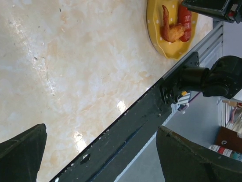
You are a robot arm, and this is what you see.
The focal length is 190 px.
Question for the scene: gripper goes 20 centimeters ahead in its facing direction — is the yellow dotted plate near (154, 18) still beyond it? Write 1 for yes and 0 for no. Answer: 1
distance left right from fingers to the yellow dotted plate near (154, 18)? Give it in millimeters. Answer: 111 millimeters right
